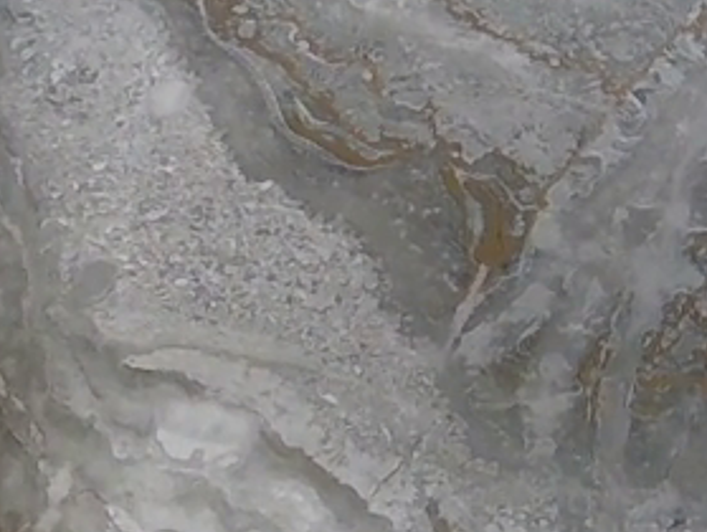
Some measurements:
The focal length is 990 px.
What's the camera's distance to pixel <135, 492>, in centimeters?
23.1
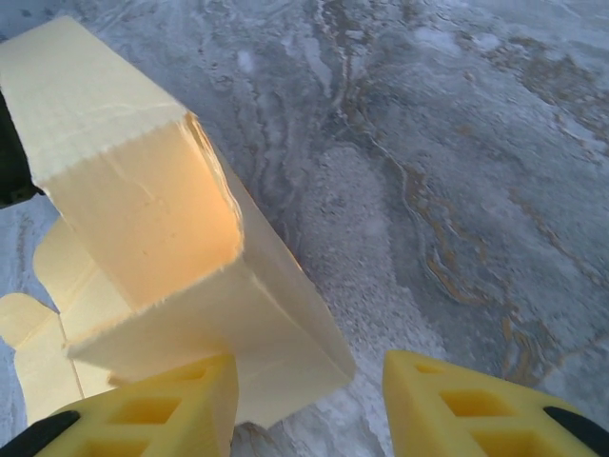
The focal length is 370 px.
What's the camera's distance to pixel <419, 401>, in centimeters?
6.7
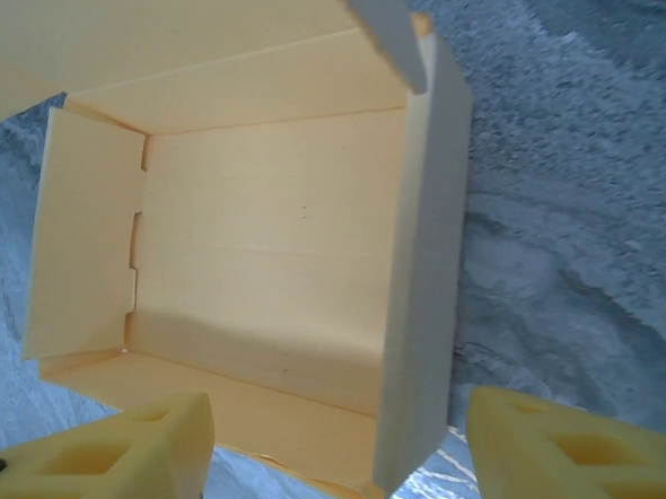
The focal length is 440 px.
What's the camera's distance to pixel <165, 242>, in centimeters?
19.3
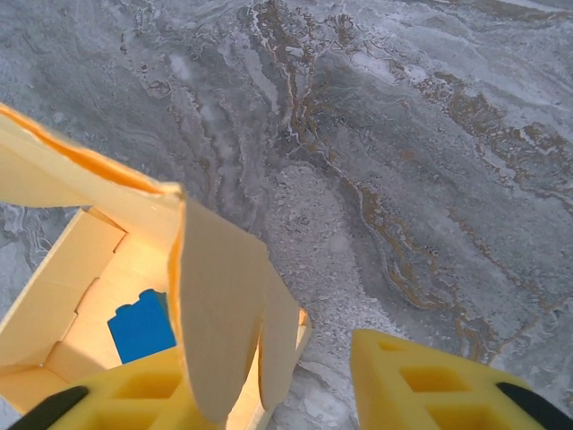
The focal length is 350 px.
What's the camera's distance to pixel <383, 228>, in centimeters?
21.7
